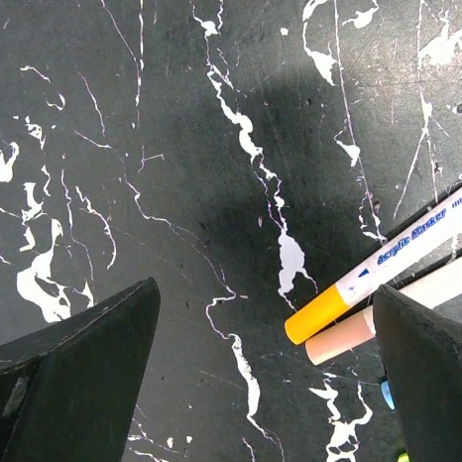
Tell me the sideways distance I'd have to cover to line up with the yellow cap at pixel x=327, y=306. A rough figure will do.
right: 0.03 meters
